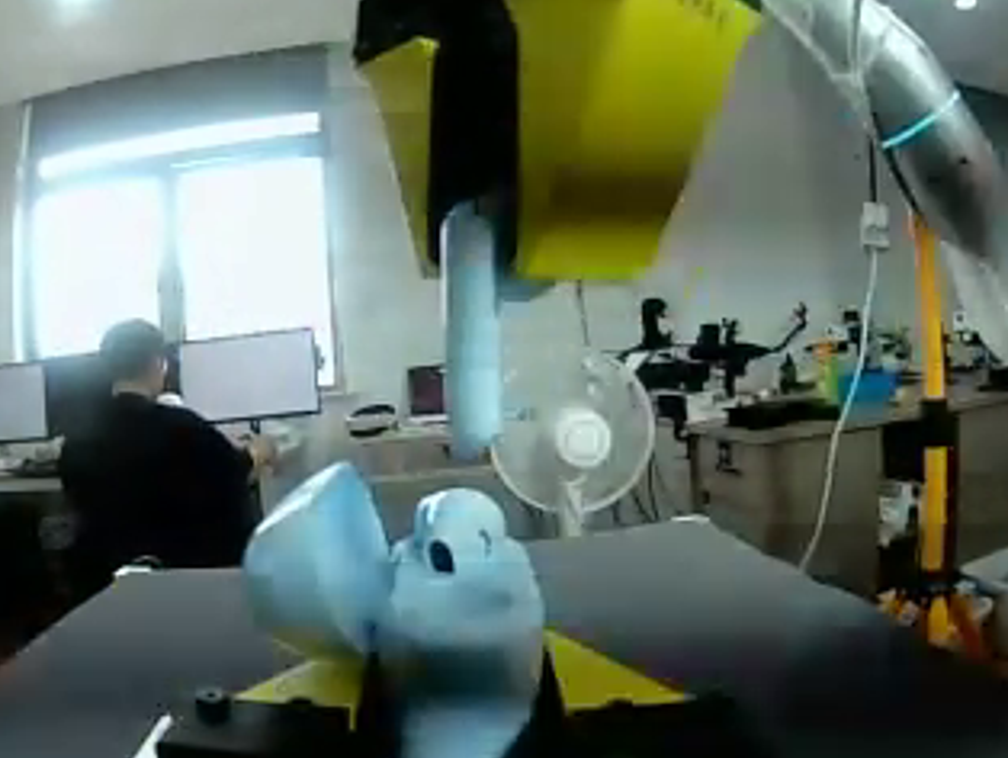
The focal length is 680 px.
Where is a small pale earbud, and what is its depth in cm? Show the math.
Pixel: (467, 332)
Endpoints: (468, 201), (477, 457)
Size in the image = √((477 − 468)² + (457 − 201)²) = 256 px
Real size ≈ 3.4 cm
Distance from the camera = focal length × real size / size in the image = 680 × 3.4 / 256 = 9.0 cm
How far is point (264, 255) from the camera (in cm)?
290.3
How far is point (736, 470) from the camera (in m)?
1.626
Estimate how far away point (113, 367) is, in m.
1.668
